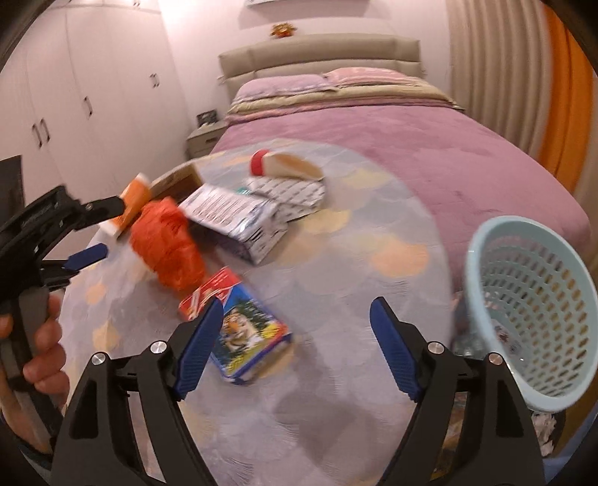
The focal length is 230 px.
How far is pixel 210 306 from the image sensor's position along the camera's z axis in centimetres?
10.4

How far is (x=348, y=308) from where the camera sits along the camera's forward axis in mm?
175

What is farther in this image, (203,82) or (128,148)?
(203,82)

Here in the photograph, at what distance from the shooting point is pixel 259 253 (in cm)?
22.1

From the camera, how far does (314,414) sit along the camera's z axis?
12.4 cm

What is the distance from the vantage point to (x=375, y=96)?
1319 mm

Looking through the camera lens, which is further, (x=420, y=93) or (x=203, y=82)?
(x=203, y=82)

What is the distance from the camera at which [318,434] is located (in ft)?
0.373

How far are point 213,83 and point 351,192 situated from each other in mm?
2353

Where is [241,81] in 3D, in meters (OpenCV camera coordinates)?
(-0.510, -1.430, 1.637)

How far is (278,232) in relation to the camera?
0.235 metres

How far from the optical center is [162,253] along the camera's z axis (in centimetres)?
18.6

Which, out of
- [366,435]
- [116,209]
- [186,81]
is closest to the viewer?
[366,435]

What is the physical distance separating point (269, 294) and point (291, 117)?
4.508 feet

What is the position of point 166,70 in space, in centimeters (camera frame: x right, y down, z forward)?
(-125.3, -163.2, 144.5)

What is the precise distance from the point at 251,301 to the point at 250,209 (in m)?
0.092

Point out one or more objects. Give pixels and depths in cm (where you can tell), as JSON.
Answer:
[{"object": "scalloped cloth", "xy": [337, 299], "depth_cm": 18.3}, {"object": "light blue perforated basket", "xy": [531, 314]}, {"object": "printed foil carton", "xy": [239, 217], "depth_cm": 21.6}, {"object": "red cup", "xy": [284, 165], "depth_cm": 25.0}, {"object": "red-and-blue tiger box", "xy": [243, 337], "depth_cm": 15.5}, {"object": "purple cover", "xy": [411, 150], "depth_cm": 75.8}]

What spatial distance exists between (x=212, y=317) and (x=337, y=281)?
12.0 centimetres
